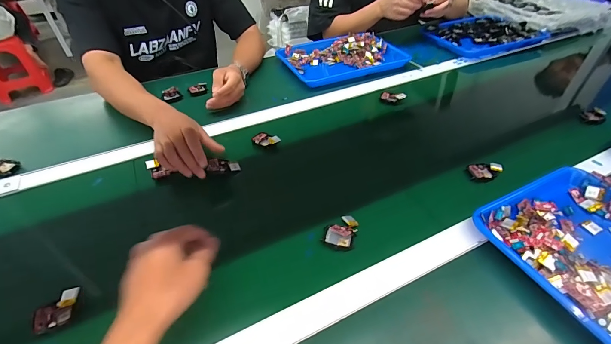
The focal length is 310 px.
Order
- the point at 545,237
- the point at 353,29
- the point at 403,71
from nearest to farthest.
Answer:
1. the point at 545,237
2. the point at 403,71
3. the point at 353,29

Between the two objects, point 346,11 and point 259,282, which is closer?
point 259,282

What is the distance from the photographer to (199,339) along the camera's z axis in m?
0.443

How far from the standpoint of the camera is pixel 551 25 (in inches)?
38.14

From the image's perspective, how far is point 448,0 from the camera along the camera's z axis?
90.9 cm

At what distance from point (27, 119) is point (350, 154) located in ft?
2.543

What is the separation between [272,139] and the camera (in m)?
0.615

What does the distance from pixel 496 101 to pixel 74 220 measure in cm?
163.2

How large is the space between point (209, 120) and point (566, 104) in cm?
150.0

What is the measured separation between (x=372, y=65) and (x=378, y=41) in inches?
5.39

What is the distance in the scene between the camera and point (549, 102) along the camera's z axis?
56.40 inches

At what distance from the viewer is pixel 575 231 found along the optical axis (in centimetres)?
45.0

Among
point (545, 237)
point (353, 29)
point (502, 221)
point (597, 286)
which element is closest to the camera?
point (597, 286)

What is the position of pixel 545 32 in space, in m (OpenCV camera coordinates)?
(0.736, -0.426, 0.960)

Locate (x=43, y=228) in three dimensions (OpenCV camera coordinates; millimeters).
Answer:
(-511, 110, 610)

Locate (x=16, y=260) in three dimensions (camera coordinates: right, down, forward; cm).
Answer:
(-56.1, 17.1, 60.7)

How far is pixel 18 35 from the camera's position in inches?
82.15

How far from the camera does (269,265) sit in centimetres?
50.6

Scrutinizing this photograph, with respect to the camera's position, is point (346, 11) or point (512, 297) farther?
point (346, 11)

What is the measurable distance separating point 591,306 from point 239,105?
27.51 inches

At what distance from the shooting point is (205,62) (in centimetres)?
98.1

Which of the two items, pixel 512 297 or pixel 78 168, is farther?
pixel 78 168

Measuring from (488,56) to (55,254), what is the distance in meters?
1.185
